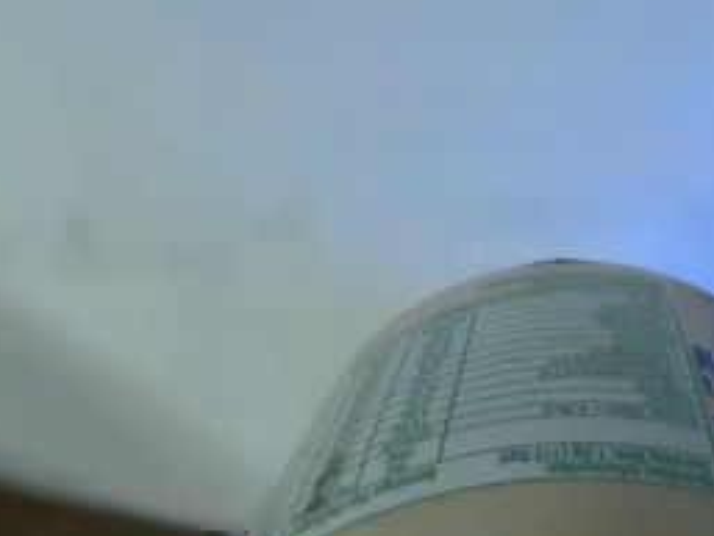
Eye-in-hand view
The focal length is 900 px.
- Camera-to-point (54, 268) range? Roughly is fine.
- 0.29 m
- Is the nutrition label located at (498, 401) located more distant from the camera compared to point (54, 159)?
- no
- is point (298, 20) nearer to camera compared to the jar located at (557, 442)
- no
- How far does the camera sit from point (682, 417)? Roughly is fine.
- 0.07 m
